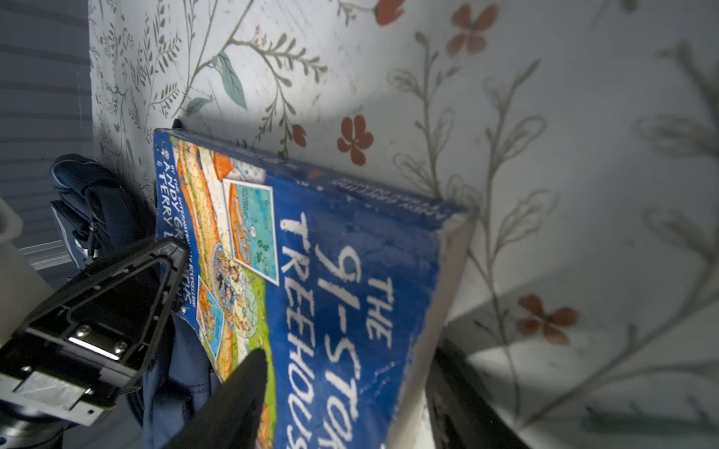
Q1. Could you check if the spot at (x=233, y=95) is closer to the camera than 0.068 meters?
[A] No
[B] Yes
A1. A

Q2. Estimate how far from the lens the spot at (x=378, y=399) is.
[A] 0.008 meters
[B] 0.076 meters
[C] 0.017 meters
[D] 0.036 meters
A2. B

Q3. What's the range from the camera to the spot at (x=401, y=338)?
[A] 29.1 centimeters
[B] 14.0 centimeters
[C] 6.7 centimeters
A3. C

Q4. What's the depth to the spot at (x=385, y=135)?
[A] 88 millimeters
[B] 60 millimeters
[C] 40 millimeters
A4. A

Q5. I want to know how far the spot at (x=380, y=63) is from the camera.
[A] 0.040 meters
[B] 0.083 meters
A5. B

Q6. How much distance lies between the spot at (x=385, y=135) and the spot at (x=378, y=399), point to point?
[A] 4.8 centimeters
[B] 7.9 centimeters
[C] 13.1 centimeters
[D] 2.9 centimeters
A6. B

